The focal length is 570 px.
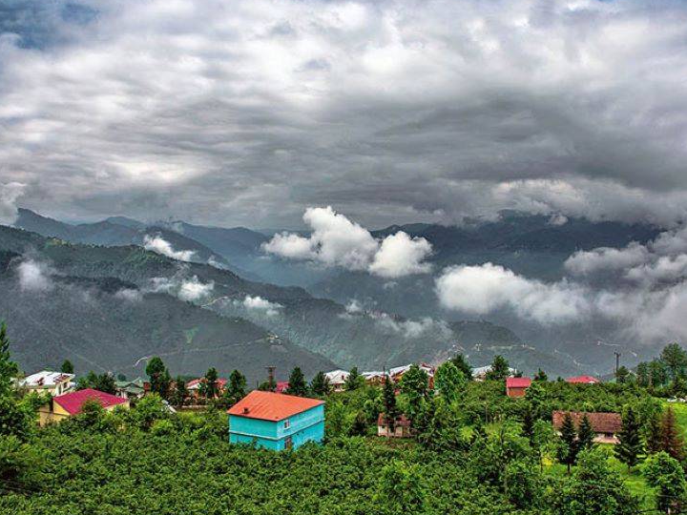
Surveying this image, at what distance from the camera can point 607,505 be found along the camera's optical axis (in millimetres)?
32119

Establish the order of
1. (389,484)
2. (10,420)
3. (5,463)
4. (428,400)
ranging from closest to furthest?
(389,484)
(5,463)
(10,420)
(428,400)

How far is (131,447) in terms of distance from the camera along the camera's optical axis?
4586cm

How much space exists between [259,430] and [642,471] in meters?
29.8

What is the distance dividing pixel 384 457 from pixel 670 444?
2232 centimetres

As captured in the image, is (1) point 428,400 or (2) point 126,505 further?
(1) point 428,400

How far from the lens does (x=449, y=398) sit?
59.8 meters

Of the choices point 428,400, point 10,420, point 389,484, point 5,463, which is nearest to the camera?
point 389,484

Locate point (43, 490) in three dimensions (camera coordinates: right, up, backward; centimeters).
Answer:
(-1825, -1428, -3635)

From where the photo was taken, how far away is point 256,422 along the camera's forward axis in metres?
48.6

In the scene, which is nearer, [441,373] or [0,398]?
[0,398]

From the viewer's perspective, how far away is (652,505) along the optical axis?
119 ft

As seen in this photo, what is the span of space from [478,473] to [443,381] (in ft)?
69.1

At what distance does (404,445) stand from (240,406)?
48.2 feet

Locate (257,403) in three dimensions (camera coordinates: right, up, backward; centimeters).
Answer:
(-743, -1283, -5055)

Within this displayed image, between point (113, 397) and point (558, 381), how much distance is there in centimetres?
5858

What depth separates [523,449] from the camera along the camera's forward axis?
3941 centimetres

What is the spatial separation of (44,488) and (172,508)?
8.94 m

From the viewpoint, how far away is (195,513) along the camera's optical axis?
1308 inches

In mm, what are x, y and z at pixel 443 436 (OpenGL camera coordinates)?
(8556, -15251, -48205)

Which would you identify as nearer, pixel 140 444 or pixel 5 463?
pixel 5 463

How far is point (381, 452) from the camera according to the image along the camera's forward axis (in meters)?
46.5

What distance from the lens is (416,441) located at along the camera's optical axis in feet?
169
